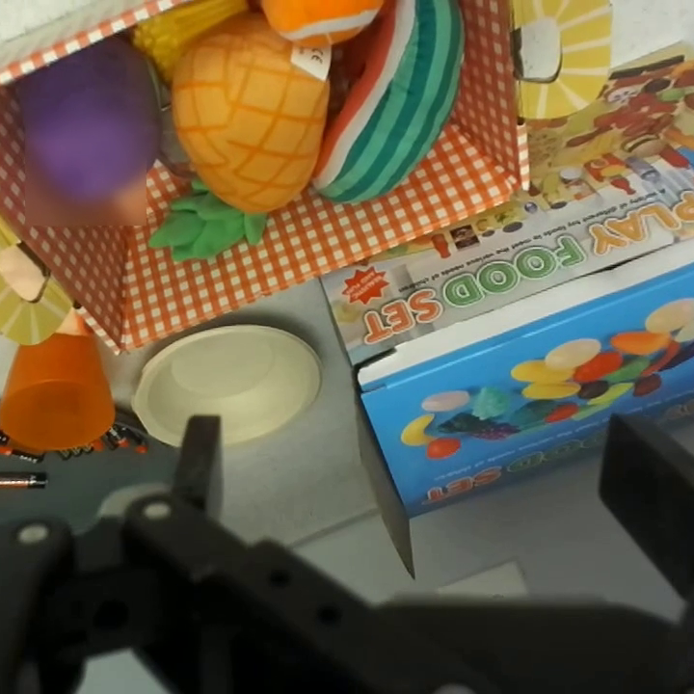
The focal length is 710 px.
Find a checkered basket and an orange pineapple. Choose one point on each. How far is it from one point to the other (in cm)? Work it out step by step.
Checkered basket: pixel (144, 295), depth ~ 45.1 cm
Orange pineapple: pixel (247, 97), depth ~ 33.8 cm
Offset in the image plane ~ 11.1 cm
Depth offset = 45.1 - 33.8 = 11.3 cm
Distance = sqrt(offset in the image plane**2 + depth offset**2) = sqrt(11.1**2 + 11.3**2) = 15.8 cm
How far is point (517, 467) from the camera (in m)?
0.505
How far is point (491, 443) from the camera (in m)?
0.455
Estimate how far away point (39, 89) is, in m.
0.343
